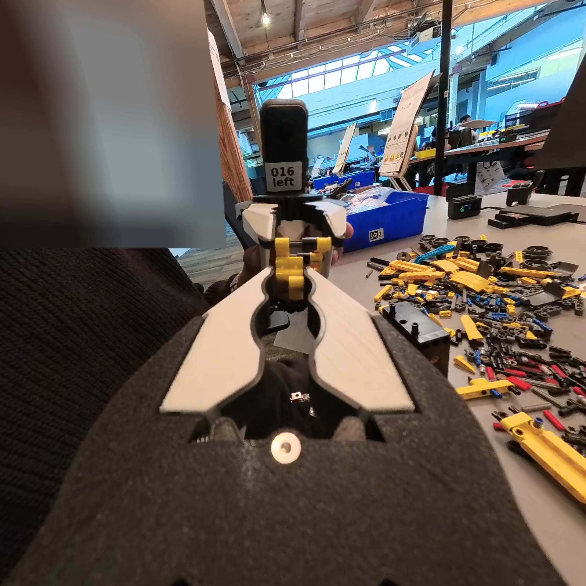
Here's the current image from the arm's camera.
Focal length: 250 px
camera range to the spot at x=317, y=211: 18 cm
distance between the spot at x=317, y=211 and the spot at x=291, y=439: 16 cm
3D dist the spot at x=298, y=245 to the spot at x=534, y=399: 26 cm
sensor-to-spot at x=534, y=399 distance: 22 cm
